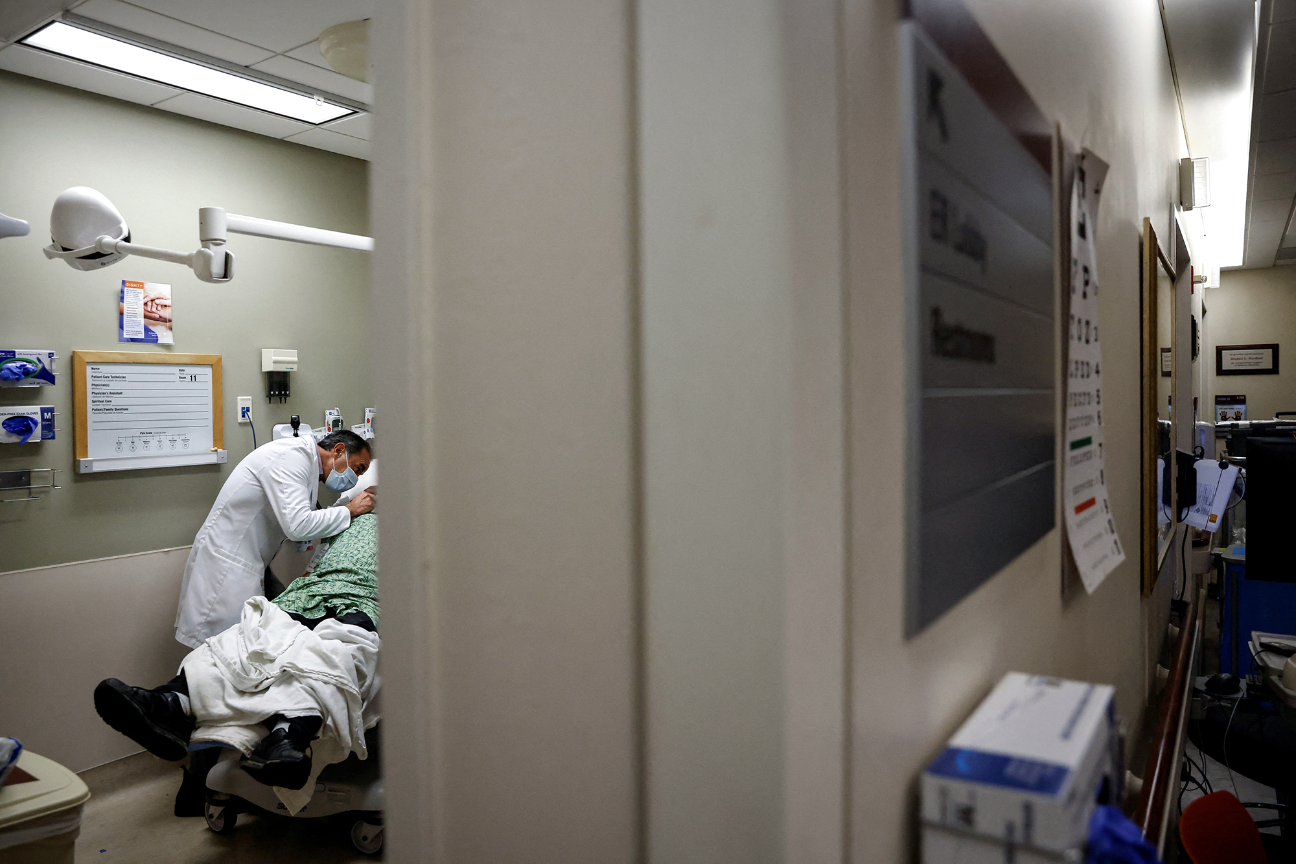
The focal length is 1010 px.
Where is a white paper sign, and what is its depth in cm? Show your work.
Pixel: (1086, 392)
Opposite edges: (1082, 155), (1090, 590)
Span in pixels = √((1090 - 1082)² + (590 - 155)²) = 435 px
Actual span ≈ 59.3 cm
Distance = focal length × actual span / span in pixels = 1010 × 59.3 / 435 = 137.7 cm
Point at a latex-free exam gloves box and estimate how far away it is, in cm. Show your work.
Pixel: (1025, 765)
Opposite edges: (924, 851), (1113, 700)
Span in pixels = √((1113 - 924)² + (851 - 700)²) = 242 px
Actual span ≈ 20.8 cm
Distance = focal length × actual span / span in pixels = 1010 × 20.8 / 242 = 86.8 cm
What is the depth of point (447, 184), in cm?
88.9
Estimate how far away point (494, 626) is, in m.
0.887
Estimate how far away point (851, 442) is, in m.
0.808
